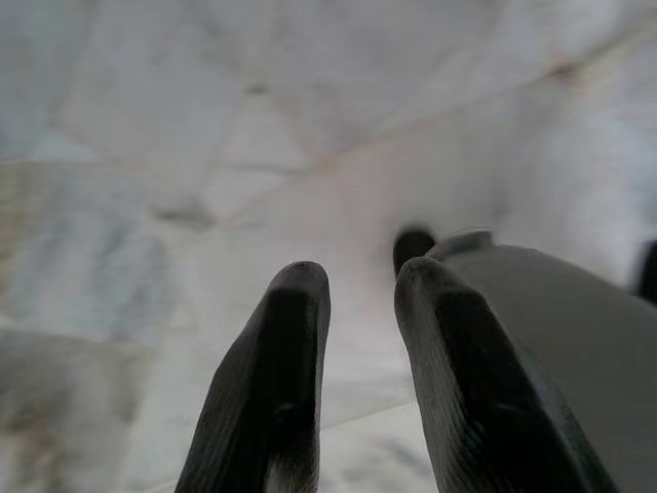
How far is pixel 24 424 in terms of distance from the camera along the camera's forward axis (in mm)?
846

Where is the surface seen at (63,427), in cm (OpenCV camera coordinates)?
(-53.8, 36.2, 82.9)

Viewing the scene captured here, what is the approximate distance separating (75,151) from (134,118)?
136 mm

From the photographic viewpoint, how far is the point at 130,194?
30.06 inches

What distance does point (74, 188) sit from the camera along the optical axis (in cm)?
78.4

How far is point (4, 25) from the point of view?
80.0 cm

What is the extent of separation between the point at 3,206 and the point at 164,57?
435mm

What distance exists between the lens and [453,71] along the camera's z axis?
0.610m

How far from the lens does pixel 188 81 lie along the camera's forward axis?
2.436 ft

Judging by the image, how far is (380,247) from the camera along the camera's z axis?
64.1 cm

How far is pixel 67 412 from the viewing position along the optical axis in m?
0.824

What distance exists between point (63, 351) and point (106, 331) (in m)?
0.111

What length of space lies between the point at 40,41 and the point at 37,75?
0.210ft

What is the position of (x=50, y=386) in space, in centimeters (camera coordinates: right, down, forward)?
(-56.1, 27.8, 82.6)

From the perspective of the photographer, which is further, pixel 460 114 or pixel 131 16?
pixel 131 16

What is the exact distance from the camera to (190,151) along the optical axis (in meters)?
0.738

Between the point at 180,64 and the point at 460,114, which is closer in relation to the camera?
the point at 460,114

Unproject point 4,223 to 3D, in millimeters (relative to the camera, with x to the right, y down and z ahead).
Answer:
(-642, -47, 811)

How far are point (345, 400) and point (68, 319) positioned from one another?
1.832 ft
